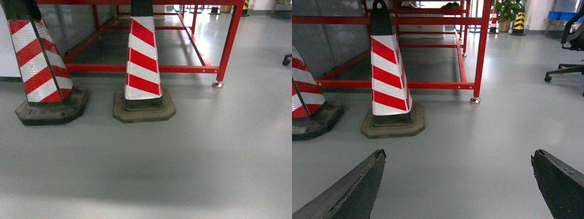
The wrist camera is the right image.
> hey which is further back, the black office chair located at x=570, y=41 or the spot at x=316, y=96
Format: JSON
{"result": "black office chair located at x=570, y=41"}
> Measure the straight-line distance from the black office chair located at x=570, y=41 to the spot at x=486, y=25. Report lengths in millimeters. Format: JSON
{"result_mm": 937}
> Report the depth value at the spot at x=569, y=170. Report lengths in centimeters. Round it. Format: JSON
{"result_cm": 8}
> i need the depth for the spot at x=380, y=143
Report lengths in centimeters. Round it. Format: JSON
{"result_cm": 98}
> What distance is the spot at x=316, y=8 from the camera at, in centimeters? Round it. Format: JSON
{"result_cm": 154}
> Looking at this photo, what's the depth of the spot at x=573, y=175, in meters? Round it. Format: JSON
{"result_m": 0.07}
